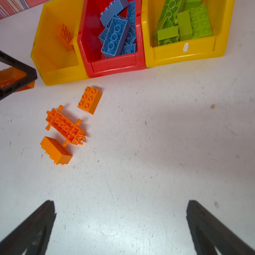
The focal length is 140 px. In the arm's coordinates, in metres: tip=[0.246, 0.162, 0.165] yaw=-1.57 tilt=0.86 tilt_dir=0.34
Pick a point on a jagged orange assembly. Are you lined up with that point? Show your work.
Jagged orange assembly: pixel (65, 126)
Where the gripper would land if lowered straight down: (152, 190)
Error right in the image ≈ -0.164 m
Error up in the image ≈ 0.115 m
Image right, in the arm's axes = (cos(yaw), sin(yaw)) = (cos(-1.57), sin(-1.57)) = (0.001, -1.000)
Image up, in the arm's axes = (-sin(yaw), cos(yaw)) = (1.000, 0.001)
Move = error right × image right + error up × image up = -0.164 × (0.001, -1.000) + 0.115 × (1.000, 0.001) = (0.115, 0.164) m
Target = tip + move = (0.246, 0.162) + (0.115, 0.164) = (0.361, 0.326) m
Distance to move = √(0.115² + 0.164²) = 0.200 m
Lined up (within 0.02 m)? 0.200 ≥ 0.02, so no
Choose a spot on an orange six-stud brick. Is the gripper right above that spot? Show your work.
Orange six-stud brick: pixel (89, 100)
Where the gripper would land if lowered straight down: (152, 190)
Error right in the image ≈ -0.111 m
Error up in the image ≈ 0.162 m
Image right, in the arm's axes = (cos(yaw), sin(yaw)) = (cos(-1.57), sin(-1.57)) = (0.001, -1.000)
Image up, in the arm's axes = (-sin(yaw), cos(yaw)) = (1.000, 0.001)
Move = error right × image right + error up × image up = -0.111 × (0.001, -1.000) + 0.162 × (1.000, 0.001) = (0.162, 0.111) m
Target = tip + move = (0.246, 0.162) + (0.162, 0.111) = (0.408, 0.273) m
Distance to move = √(0.162² + 0.111²) = 0.196 m
Lined up (within 0.02 m)? 0.196 ≥ 0.02, so no
